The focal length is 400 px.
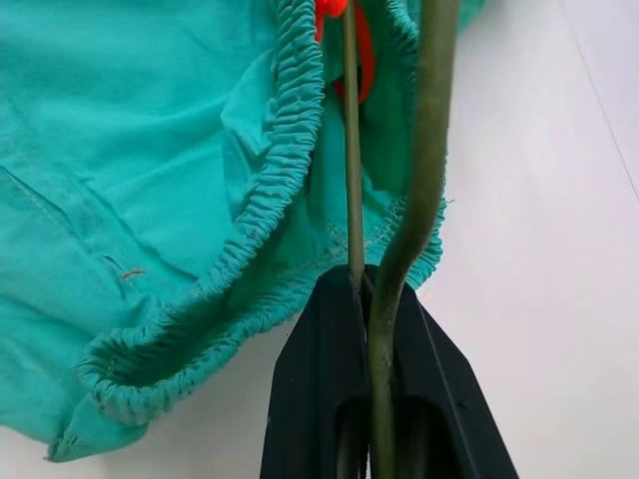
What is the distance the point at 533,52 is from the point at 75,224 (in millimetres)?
285

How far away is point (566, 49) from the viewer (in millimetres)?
273

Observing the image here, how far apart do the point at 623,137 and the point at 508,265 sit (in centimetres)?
16.0

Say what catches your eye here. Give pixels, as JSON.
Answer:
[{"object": "wire hanger", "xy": [351, 150]}]

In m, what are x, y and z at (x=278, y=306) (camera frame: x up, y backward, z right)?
(-0.016, -0.094, -0.009)

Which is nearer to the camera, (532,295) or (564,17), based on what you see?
(532,295)

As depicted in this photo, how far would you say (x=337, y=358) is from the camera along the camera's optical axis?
6.1 cm

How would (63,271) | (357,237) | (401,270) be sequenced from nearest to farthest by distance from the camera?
(401,270), (357,237), (63,271)

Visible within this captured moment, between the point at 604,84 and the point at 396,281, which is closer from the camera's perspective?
the point at 396,281

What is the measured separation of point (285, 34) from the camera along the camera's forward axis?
9.6cm

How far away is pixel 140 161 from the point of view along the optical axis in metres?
0.133

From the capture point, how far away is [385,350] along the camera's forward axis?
0.063m

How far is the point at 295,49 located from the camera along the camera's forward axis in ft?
0.310

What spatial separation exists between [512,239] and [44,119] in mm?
218

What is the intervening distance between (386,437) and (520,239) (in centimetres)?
18.7

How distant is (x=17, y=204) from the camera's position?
0.391 feet

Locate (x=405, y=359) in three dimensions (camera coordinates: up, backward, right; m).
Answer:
(-0.019, -0.061, 0.014)

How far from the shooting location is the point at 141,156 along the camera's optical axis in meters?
0.134
